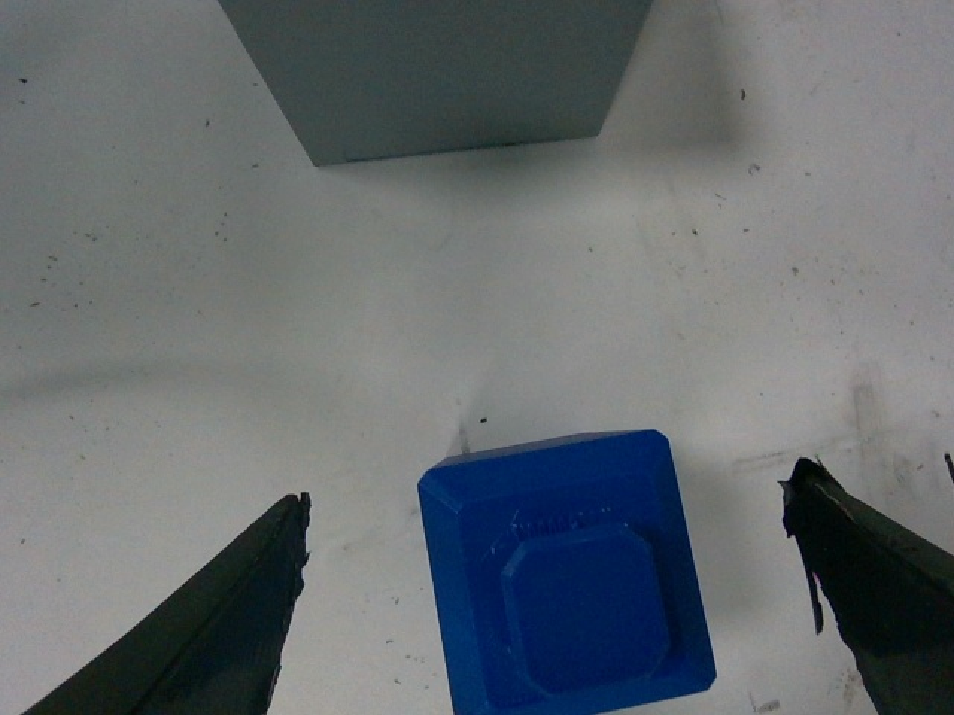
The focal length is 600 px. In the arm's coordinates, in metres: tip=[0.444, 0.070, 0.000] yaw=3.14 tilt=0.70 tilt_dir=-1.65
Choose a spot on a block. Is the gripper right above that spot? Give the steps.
Block: pixel (368, 78)
Going straight down, the gripper lands at: (524, 497)
Offset right in the image ≈ -0.034 m
Offset up in the image ≈ 0.098 m
Image right, in the arm's axes = (cos(yaw), sin(yaw)) = (cos(3.14), sin(3.14)) = (-1.000, 0.002)
Image up, in the arm's axes = (-sin(yaw), cos(yaw)) = (-0.002, -1.000)
Move = offset right × image right + offset up × image up = -0.034 × (-1.000, 0.002) + 0.098 × (-0.002, -1.000) = (0.034, -0.098) m
New position = tip + move = (0.444, 0.070) + (0.034, -0.098) = (0.478, -0.028) m
Distance to move = √(0.034² + (-0.098)²) = 0.104 m
Lined up (within 0.02 m)? 0.104 ≥ 0.02, so no
